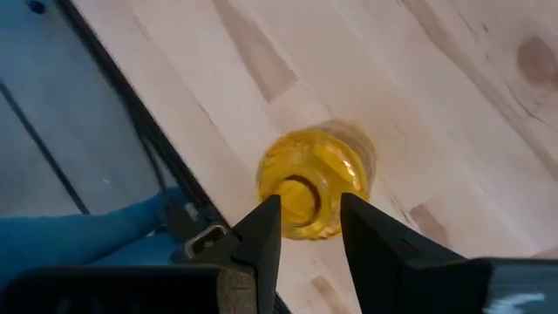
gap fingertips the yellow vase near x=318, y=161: 2.3 centimetres
